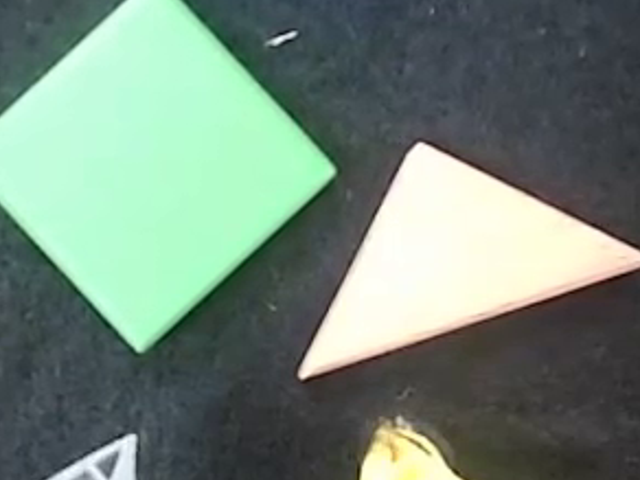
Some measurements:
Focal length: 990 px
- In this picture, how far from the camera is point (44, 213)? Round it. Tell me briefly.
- 13 centimeters, roughly.
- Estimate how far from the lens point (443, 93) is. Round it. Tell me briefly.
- Somewhere near 14 centimeters.
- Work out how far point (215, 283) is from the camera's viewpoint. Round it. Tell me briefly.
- Around 13 centimeters.
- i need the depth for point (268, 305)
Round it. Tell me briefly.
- 14 centimeters from the camera.
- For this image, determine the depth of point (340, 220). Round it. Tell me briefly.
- Close to 14 centimeters.
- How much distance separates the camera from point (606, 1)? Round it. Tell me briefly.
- 15 centimeters, roughly.
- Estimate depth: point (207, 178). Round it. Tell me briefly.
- The depth is 13 centimeters.
